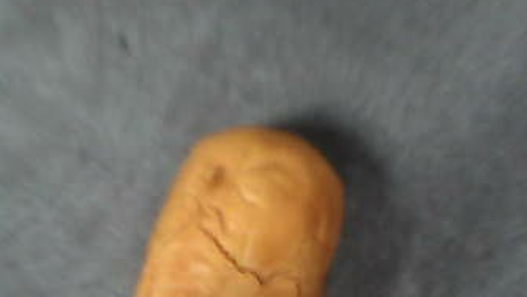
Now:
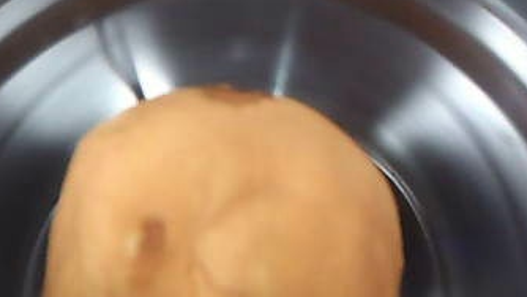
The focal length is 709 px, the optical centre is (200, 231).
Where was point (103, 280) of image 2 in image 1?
moved
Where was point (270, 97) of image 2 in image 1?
moved
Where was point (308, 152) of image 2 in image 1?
moved
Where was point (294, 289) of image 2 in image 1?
moved
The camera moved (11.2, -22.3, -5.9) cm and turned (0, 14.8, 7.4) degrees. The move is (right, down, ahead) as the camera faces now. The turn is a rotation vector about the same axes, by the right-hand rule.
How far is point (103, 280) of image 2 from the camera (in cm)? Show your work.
Match in image 1: it moved, so can't triangulate
Depth ≈ 7.8 cm
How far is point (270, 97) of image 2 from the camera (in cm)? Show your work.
Match in image 1: it moved, so can't triangulate
Depth ≈ 8.9 cm
